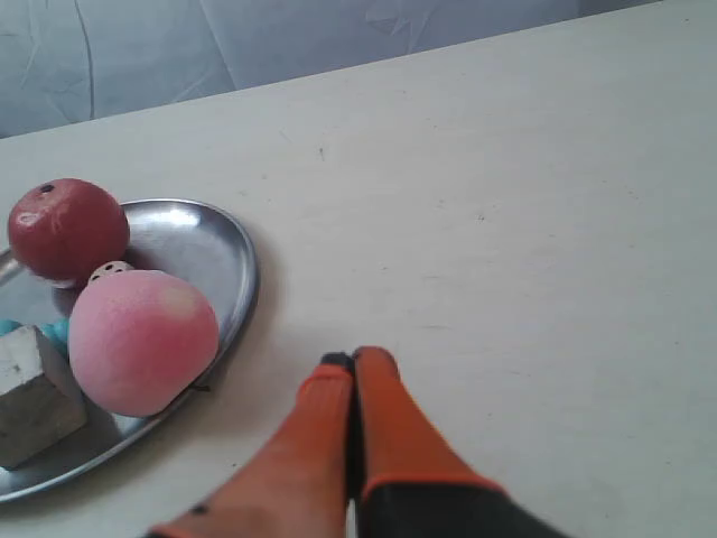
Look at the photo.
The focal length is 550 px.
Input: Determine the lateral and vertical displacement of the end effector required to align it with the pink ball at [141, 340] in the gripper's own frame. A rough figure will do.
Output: You'd move 10 cm left and 6 cm down.
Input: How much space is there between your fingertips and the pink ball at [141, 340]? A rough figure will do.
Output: It's 18 cm.
